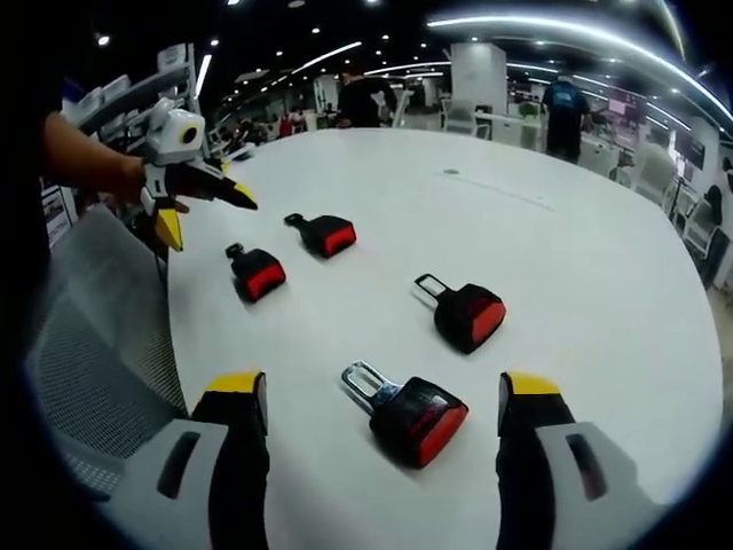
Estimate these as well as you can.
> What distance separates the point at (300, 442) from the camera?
About 14 centimeters
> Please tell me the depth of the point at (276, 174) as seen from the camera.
About 65 centimeters
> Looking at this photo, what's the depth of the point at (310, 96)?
About 459 centimeters
